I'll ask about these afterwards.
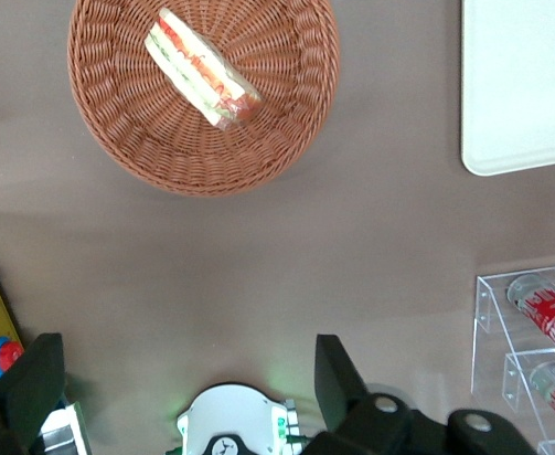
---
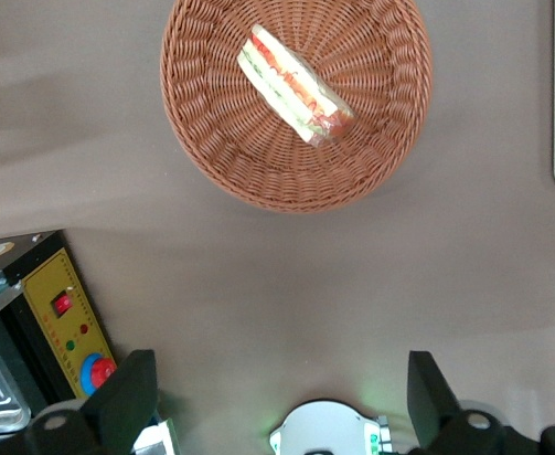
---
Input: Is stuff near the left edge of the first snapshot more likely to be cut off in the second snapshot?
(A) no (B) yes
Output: A
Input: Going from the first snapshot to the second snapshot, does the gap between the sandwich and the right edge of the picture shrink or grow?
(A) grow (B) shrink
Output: B
